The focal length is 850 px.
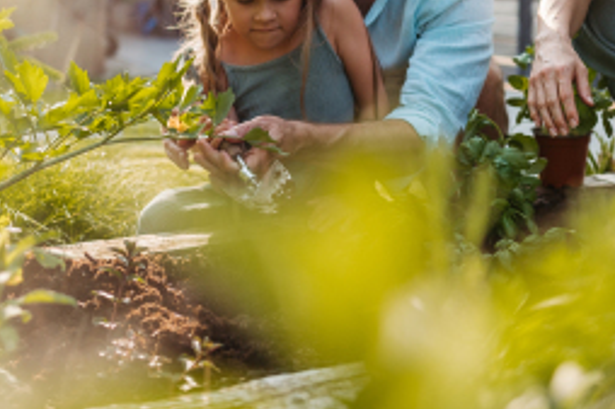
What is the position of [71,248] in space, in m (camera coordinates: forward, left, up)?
(1.62, 0.44, -0.08)

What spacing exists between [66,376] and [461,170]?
45.2 inches

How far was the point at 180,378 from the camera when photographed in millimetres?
1245

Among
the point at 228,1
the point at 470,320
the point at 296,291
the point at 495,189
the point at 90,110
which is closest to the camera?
the point at 470,320

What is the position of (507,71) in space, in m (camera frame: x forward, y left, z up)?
(5.88, -1.39, 0.93)

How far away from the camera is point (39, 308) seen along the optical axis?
52.8 inches

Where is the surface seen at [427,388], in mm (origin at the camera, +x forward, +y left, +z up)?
(575, -78, -118)

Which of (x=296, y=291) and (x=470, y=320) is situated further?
(x=296, y=291)

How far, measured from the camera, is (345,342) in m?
1.33

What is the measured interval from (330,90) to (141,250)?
1073mm

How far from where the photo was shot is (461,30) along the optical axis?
96.7 inches

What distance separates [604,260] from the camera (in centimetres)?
53

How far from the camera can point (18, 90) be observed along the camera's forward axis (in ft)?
3.95

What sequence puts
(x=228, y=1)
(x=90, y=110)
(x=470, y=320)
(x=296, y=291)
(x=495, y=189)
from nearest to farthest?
(x=470, y=320)
(x=90, y=110)
(x=296, y=291)
(x=495, y=189)
(x=228, y=1)

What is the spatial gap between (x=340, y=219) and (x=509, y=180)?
0.51m

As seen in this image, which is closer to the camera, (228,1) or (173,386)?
(173,386)

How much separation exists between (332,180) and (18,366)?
1.19m

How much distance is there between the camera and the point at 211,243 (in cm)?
166

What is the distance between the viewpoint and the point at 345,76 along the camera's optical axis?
99.8 inches

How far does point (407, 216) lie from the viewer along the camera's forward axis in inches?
63.1

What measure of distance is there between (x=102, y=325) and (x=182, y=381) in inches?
6.4

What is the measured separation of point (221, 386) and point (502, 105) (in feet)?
6.60

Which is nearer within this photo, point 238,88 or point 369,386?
point 369,386
